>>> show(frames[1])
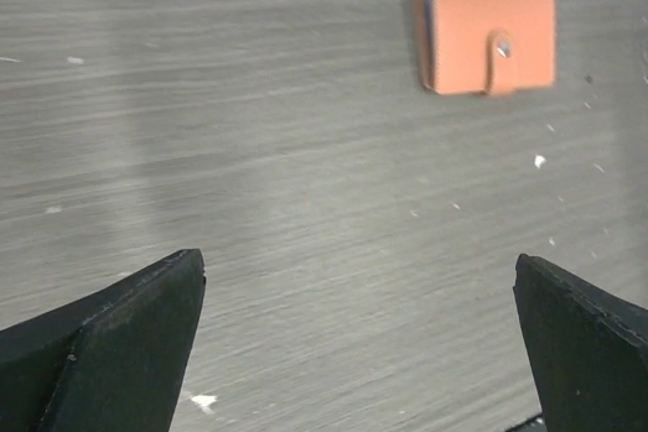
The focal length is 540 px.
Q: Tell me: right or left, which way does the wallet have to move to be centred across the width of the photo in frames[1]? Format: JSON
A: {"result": "left"}
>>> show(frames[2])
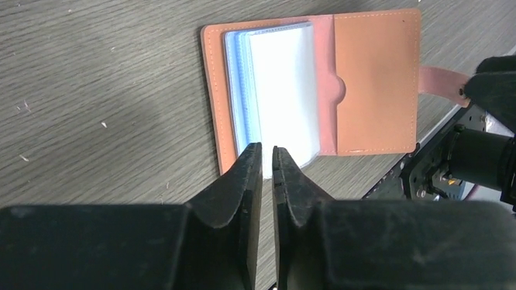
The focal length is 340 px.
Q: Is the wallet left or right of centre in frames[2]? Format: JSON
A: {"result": "right"}
